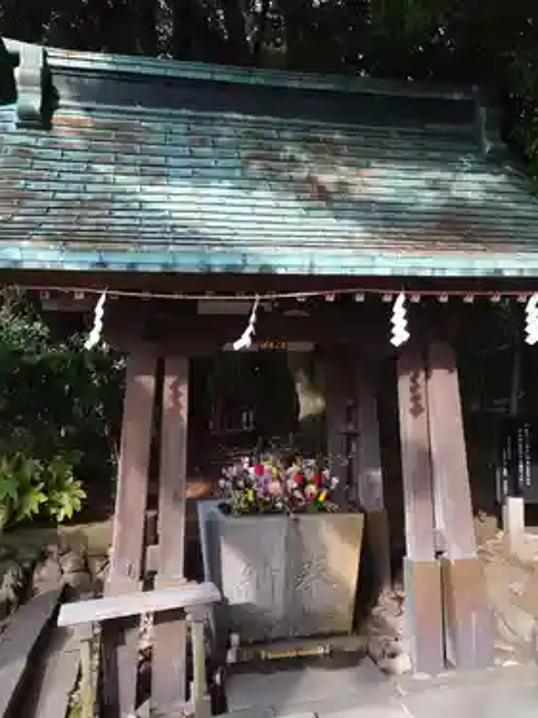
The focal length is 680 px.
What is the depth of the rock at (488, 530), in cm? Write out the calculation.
Edge pixels: (480, 510), (480, 546)
Real span ≈ 38.4 cm
Span in the image = 546 - 510 = 36 px
Distance = focal length * real span / span in the image = 680 * 38.4 / 36 = 725.3 cm
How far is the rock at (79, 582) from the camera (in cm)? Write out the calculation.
Edge pixels: (63, 578), (91, 578)
Real span ≈ 29.7 cm
Span in the image = 91 - 63 = 28 px
Distance = focal length * real span / span in the image = 680 * 29.7 / 28 = 721.3 cm
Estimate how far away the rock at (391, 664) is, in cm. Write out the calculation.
Edge pixels: (376, 665), (409, 656)
Real span ≈ 22.6 cm
Span in the image = sqrt((409 - 376)^2 + (665 - 656)^2) = 34 px
Distance = focal length * real span / span in the image = 680 * 22.6 / 34 = 452.0 cm
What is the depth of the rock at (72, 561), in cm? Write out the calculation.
Edge pixels: (59, 561), (86, 561)
Real span ≈ 30.1 cm
Span in the image = 86 - 59 = 27 px
Distance = focal length * real span / span in the image = 680 * 30.1 / 27 = 758.1 cm
